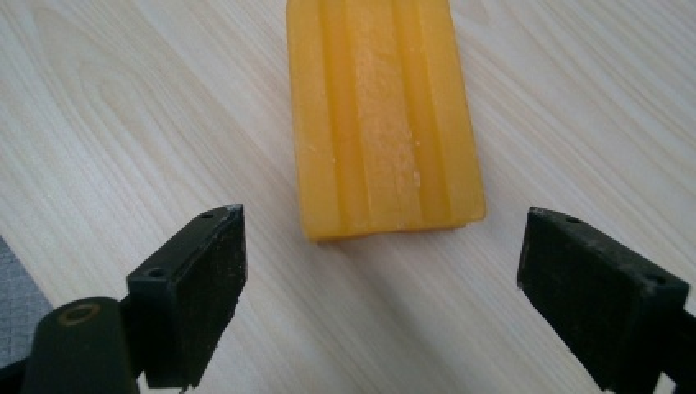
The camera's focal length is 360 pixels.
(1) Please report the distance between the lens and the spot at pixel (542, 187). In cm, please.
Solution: 17.4cm
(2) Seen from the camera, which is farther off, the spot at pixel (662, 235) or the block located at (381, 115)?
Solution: the spot at pixel (662, 235)
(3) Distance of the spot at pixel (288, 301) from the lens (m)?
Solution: 0.156m
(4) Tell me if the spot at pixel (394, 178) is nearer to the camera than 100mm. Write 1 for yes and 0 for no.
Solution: 0
